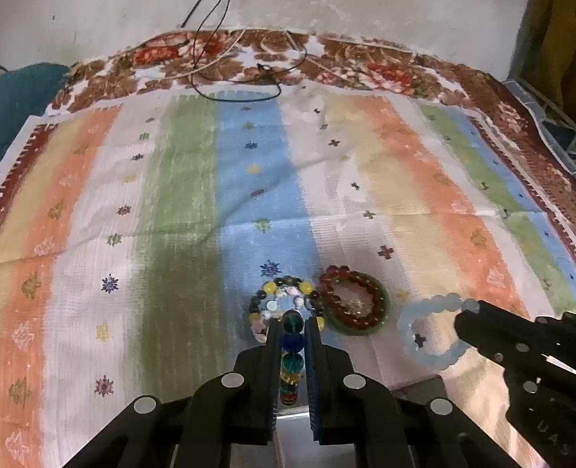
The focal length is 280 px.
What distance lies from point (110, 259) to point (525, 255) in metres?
0.645

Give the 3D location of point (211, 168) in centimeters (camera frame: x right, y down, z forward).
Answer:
(-11.3, -9.8, 40.2)

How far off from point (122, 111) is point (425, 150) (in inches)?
25.25

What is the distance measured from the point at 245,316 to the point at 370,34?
3.190ft

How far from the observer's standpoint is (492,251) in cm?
36.9

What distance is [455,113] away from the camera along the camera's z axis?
68.4 centimetres

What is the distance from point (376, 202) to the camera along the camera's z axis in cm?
39.0

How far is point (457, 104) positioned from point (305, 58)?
1.621 ft

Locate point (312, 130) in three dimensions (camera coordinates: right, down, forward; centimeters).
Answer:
(4.4, -18.9, 49.0)

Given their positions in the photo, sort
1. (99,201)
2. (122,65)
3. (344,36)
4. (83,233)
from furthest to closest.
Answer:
(344,36)
(122,65)
(99,201)
(83,233)

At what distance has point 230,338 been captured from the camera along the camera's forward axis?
0.840 ft

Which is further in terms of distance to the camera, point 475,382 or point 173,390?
point 475,382

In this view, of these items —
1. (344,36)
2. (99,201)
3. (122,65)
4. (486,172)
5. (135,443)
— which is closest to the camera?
(135,443)

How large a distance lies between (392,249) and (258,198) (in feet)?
0.609

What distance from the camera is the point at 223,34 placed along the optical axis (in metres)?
0.689

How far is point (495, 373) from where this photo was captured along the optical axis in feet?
0.787

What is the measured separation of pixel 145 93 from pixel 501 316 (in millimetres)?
733

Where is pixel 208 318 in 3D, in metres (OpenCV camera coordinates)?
(-0.080, 0.083, 0.267)

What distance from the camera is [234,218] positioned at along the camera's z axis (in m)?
0.348

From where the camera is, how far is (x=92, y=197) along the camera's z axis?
0.347 metres

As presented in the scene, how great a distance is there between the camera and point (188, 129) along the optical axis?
18.17 inches

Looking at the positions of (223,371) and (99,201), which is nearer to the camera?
(223,371)

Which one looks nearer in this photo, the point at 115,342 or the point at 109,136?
the point at 115,342
